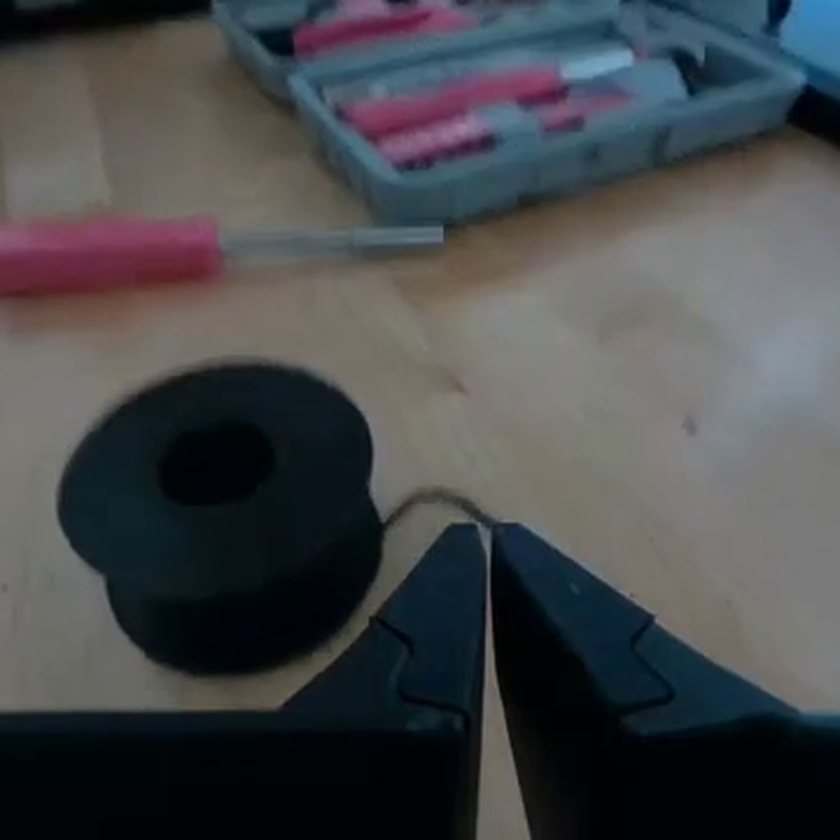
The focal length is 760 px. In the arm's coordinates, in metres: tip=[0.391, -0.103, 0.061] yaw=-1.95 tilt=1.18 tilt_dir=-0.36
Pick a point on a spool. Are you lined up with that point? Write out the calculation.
Spool: at (215, 598)
Going straight down, the gripper lands at: (472, 749)
Error right in the picture ≈ -0.049 m
Error up in the picture ≈ 0.016 m
Picture right, in the arm's axes = (cos(yaw), sin(yaw)) = (cos(-1.95), sin(-1.95)) = (-0.370, -0.929)
Picture up, in the arm's axes = (-sin(yaw), cos(yaw)) = (0.929, -0.370)
Move = error right · picture right + error up · picture up = -0.049 · (-0.370, -0.929) + 0.016 · (0.929, -0.370) = (0.033, 0.040) m
Target = tip + move = (0.391, -0.103) + (0.033, 0.040) = (0.424, -0.063) m
Length of the move = √(0.033² + 0.040²) = 0.052 m
Lined up (within 0.02 m)? 0.052 ≥ 0.02, so no
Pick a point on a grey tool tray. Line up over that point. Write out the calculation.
Grey tool tray: at (537, 166)
Going straight down, the gripper lands at: (472, 749)
Error right in the picture ≈ 0.036 m
Error up in the picture ≈ 0.208 m
Picture right, in the arm's axes = (cos(yaw), sin(yaw)) = (cos(-1.95), sin(-1.95)) = (-0.370, -0.929)
Picture up, in the arm's axes = (-sin(yaw), cos(yaw)) = (0.929, -0.370)
Move = error right · picture right + error up · picture up = 0.036 · (-0.370, -0.929) + 0.208 · (0.929, -0.370) = (0.180, -0.110) m
Target = tip + move = (0.391, -0.103) + (0.180, -0.110) = (0.571, -0.213) m
Length of the move = √(0.180² + (-0.110)²) = 0.211 m
Lined up before moving (within 0.02 m)? 0.211 ≥ 0.02, so no
